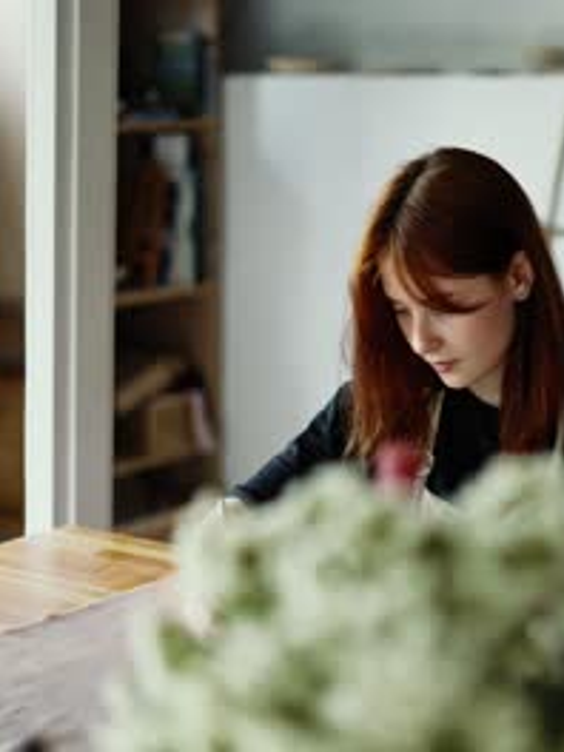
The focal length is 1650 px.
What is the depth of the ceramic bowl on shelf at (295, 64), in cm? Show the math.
Edge pixels: (265, 64), (334, 64)
Real span ≈ 17.3 cm
Span in the image = 334 - 265 = 69 px
Distance = focal length · real span / span in the image = 1650 · 17.3 / 69 = 413.7 cm
